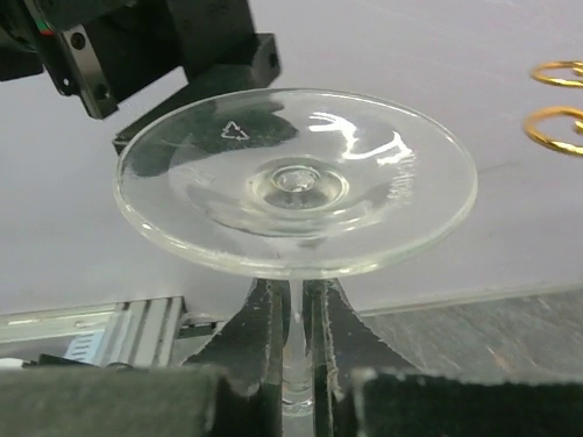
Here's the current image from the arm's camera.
distance camera to the point at (6, 137) (cm)	59
distance camera to the point at (70, 337) (cm)	64
distance camera to the point at (567, 263) (cm)	72
distance camera to the point at (44, 244) (cm)	65
distance camera to the point at (462, 6) (cm)	55
